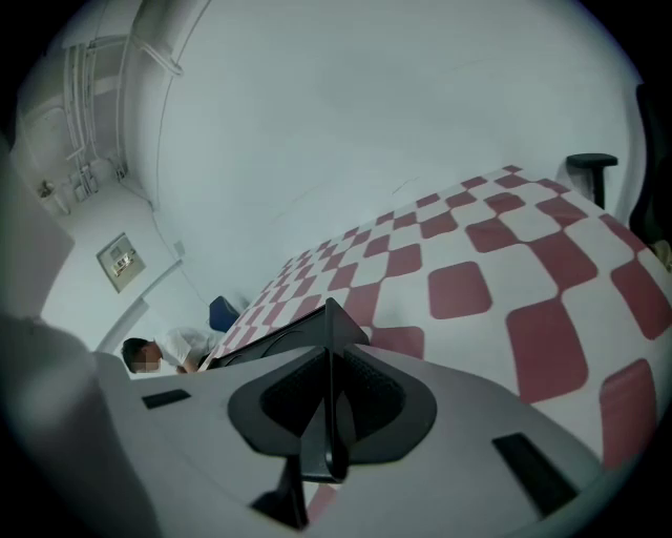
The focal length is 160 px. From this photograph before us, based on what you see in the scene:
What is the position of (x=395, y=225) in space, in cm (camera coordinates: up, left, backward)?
(10.9, -16.2, -39.4)

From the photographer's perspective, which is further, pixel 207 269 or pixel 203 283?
pixel 203 283

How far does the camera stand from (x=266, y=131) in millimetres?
450

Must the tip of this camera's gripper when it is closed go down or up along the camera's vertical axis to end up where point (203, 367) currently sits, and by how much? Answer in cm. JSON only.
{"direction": "down", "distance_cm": 29.0}

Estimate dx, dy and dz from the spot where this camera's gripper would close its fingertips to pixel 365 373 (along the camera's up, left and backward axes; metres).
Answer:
(-0.008, -0.026, 0.027)

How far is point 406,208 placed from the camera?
1.429ft

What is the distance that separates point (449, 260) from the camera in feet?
0.65

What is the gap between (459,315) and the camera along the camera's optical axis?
13.6 cm

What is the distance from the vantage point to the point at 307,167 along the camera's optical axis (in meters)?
0.50

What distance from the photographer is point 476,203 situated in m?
0.25

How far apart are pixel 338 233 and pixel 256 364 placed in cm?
59.0

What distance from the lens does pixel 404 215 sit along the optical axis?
15.86 inches

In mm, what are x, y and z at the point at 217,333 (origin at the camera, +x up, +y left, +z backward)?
(-628, 1083, -1225)

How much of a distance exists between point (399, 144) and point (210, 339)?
5.525 feet

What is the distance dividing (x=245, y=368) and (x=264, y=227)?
2.671ft

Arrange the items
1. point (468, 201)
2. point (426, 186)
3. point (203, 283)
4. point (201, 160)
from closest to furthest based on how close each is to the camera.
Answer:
1. point (468, 201)
2. point (426, 186)
3. point (201, 160)
4. point (203, 283)

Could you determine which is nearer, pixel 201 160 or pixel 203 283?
pixel 201 160

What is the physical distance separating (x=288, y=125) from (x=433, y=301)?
0.63m

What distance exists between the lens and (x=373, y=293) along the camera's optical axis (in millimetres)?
248

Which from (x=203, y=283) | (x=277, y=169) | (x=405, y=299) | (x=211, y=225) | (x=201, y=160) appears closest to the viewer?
(x=405, y=299)

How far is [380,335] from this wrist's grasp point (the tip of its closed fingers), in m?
0.10

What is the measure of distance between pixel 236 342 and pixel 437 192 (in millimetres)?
750

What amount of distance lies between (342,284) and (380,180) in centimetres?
35.0

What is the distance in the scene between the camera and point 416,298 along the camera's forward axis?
0.19m

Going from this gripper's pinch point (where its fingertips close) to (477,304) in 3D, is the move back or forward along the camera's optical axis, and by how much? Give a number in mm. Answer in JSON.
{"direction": "forward", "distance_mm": 24}

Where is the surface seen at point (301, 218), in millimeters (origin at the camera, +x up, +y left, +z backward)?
(207, 135, -650)
